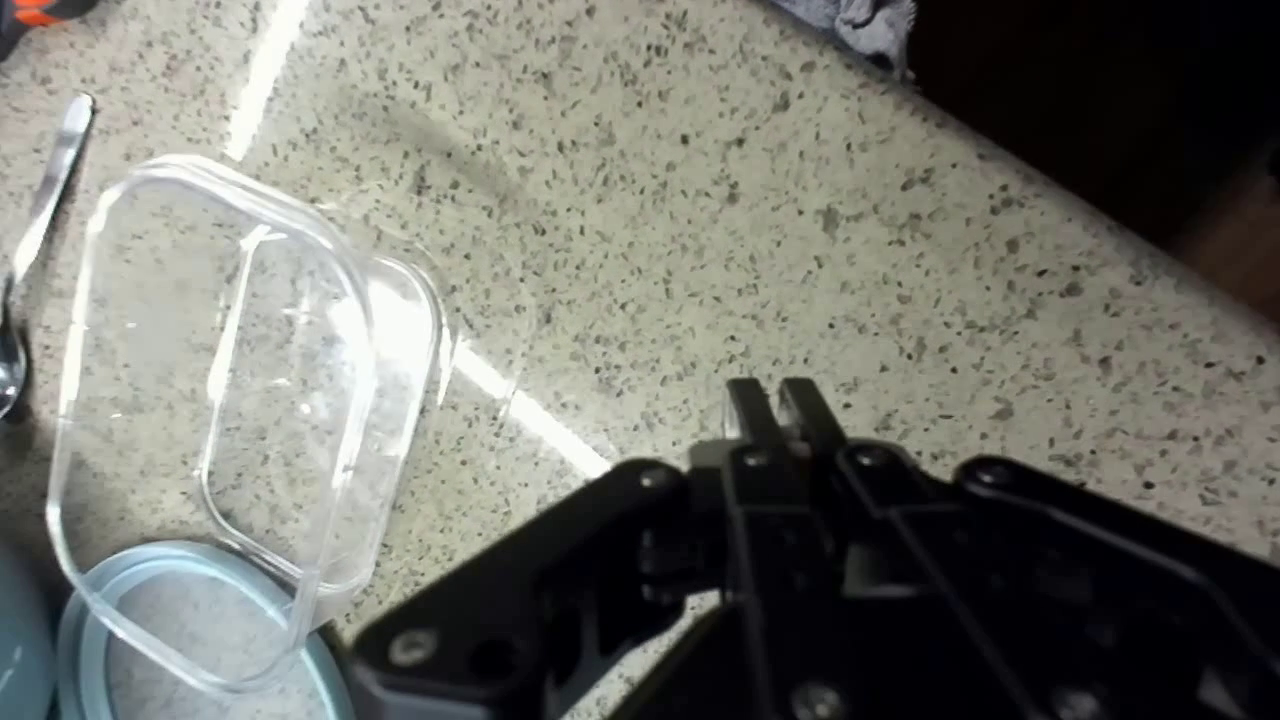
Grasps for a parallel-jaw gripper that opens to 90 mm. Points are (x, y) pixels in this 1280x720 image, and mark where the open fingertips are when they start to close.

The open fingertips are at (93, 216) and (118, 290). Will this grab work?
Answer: Yes

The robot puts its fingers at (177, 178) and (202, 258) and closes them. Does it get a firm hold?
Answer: No

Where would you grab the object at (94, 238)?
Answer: [[82, 231], [124, 277]]

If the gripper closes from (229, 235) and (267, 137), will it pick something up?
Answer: Yes

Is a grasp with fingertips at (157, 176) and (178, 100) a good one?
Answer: No

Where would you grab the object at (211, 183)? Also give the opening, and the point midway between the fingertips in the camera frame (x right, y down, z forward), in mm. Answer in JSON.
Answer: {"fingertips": [[248, 226], [269, 161]], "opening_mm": 29, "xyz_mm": [-159, -69, 302]}

